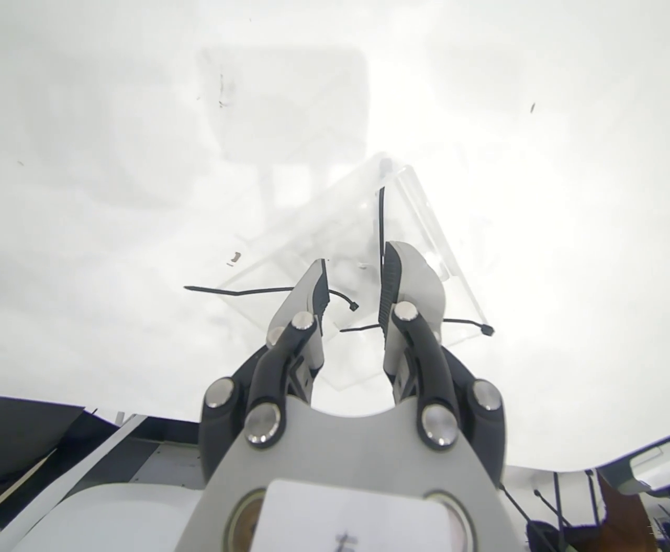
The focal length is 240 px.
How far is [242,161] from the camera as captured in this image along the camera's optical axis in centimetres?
11.4

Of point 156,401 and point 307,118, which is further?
point 156,401

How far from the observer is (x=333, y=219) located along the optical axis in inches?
5.17

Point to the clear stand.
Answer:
(429, 230)

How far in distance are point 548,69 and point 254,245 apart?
166 mm

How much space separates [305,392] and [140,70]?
144mm

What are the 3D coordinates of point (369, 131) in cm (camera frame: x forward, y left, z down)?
(11.1, -0.7, -6.0)

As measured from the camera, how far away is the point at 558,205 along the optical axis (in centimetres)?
13.3

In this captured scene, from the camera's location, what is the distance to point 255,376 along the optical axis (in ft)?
0.23

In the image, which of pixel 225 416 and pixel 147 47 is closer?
pixel 225 416

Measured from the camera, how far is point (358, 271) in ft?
0.49

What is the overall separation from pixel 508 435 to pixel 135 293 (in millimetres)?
386

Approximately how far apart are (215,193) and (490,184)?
14.6cm

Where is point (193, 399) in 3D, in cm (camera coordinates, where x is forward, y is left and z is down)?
(21.1, 14.6, 12.8)

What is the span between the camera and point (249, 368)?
0.08m

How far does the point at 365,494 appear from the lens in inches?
1.93

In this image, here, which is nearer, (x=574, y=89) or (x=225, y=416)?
(x=225, y=416)

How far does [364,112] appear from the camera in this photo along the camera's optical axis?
0.11m
